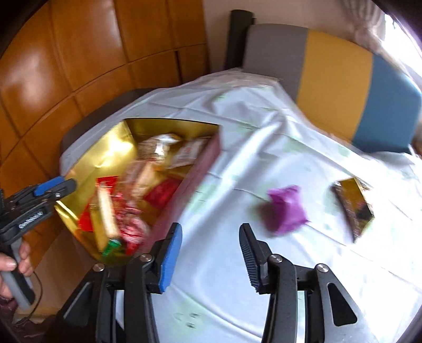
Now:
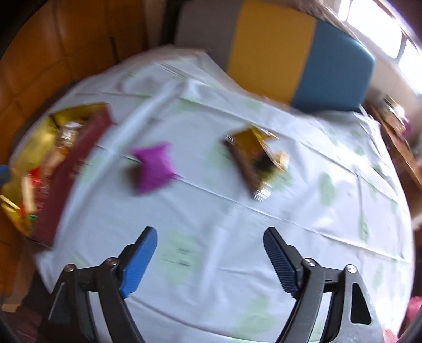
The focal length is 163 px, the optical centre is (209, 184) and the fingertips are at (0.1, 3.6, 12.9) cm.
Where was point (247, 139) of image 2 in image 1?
[351, 189]
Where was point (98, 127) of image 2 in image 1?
[215, 152]
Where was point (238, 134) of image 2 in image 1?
[343, 183]
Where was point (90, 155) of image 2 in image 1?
[203, 182]
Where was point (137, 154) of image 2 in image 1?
[274, 194]
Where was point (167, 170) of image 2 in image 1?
[303, 216]
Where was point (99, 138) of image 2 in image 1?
[212, 165]
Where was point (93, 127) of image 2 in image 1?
[211, 151]
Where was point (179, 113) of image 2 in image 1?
[290, 152]
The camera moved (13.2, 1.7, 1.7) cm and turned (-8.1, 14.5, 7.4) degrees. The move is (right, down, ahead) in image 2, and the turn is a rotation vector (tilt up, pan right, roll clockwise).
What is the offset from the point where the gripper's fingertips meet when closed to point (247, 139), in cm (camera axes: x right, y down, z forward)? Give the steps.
In image 1: (351, 189)
Lens distortion: too large to triangulate
Estimated depth ≈ 24.1 cm
Right of the camera ≈ 5.8 cm
Down from the camera ≈ -7.0 cm
From the fingertips = (right, down, depth) − fingertips = (5.8, -7.0, 24.1) − (0.1, 3.6, 12.9) = (5.7, -10.6, 11.2) cm
Between the fingers? no
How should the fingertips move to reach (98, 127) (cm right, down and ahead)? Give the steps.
In image 1: (215, 152)
Lens distortion: too large to triangulate
Estimated depth ≈ 22.8 cm
Right of the camera ≈ -19.9 cm
Down from the camera ≈ -10.1 cm
From the fingertips = (right, down, depth) − fingertips = (-19.9, -10.1, 22.8) − (0.1, 3.6, 12.9) = (-20.0, -13.7, 9.9) cm
Between the fingers? no
